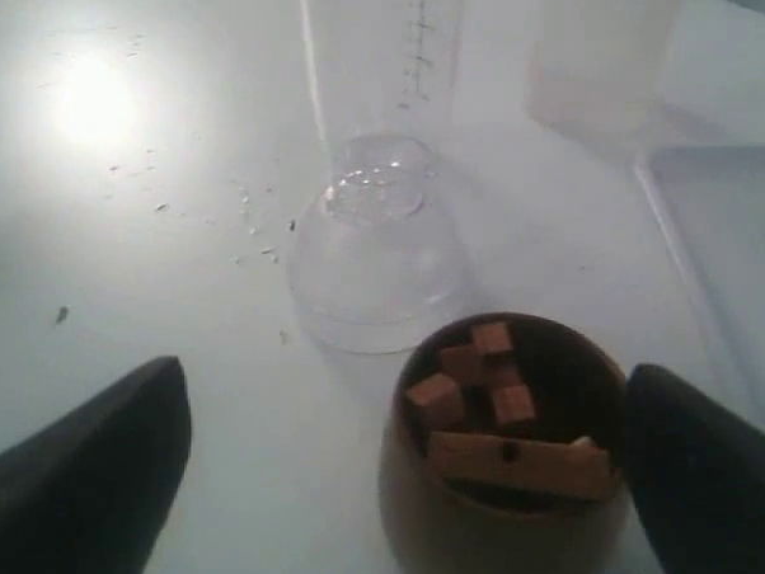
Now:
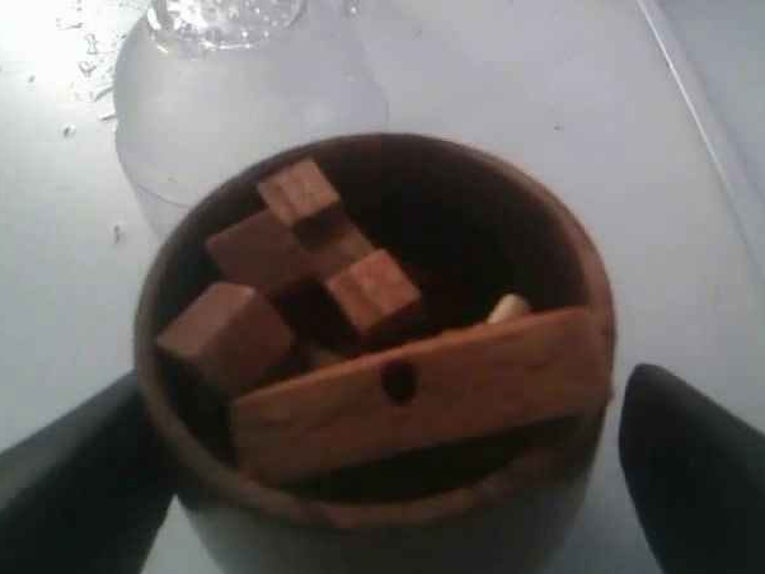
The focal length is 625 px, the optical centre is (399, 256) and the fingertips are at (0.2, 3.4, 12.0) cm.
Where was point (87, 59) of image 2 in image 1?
[243, 207]
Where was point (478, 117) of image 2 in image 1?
[529, 257]
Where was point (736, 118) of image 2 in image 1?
[713, 268]
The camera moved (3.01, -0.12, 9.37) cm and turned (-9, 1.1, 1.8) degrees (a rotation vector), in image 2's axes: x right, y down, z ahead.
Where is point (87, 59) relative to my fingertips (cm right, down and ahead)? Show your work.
Same point in image 1: (243, 207)
Lens distortion: small
With the camera's turn undone = (243, 207) rotated by (9, -1.1, -1.8) degrees = (223, 111)
Shift in x = 223 - 87 = 136 px
Pixels from centre = 223 - 399 = -176 px
Depth = (focal length × move right - pixels from centre × move ahead) / shift = (625 × 3.01 - (-176) × 9.37) / 136 = (1881.25 - (-1649.12)) / 136 = 3530.37 / 136 = 26.0 cm
Right of the camera = (x - centre x) × depth / focal length = (87 - 399) × 26.0 / 625 = -13.0 cm
Down from the camera = (y - centre y) × depth / focal length = (59 - 256) × 26.0 / 625 = -8.2 cm
Offset = (right, down, depth) - fingertips = (-13.0, -8.2, 26.0) - (0.2, 3.4, 12.0) = (-13.2, -11.6, 14.0) cm
Between the fingers? no
